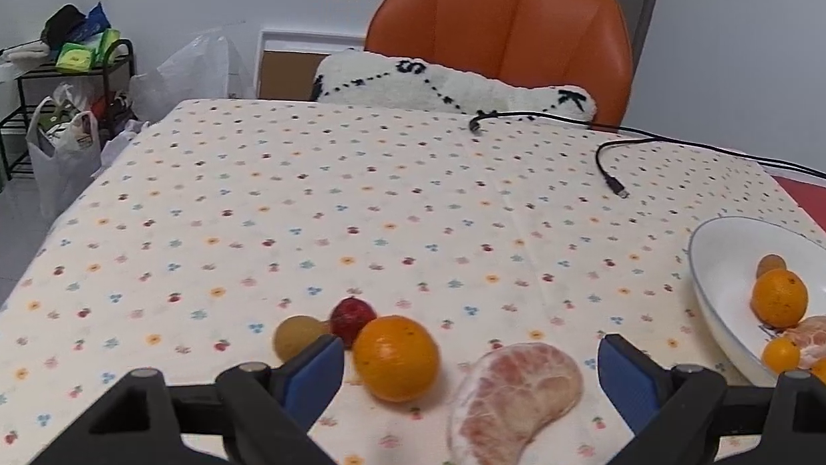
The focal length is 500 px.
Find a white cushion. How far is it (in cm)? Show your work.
Position in the image: (452, 89)
Edge pixels: (315, 74), (593, 98)
Size in the image = √((593 − 315)² + (98 − 74)²) = 279 px
Real size ≈ 46.7 cm
Distance from the camera = focal length × real size / size in the image = 500 × 46.7 / 279 = 83.7 cm
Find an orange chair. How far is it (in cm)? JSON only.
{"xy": [505, 36], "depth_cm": 87.3}
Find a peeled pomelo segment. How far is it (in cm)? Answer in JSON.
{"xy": [512, 407], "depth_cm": 20.7}
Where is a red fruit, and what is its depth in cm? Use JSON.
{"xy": [352, 318], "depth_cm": 22.9}
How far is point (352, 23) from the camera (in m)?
1.543
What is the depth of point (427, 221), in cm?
34.1
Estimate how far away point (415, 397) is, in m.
0.206
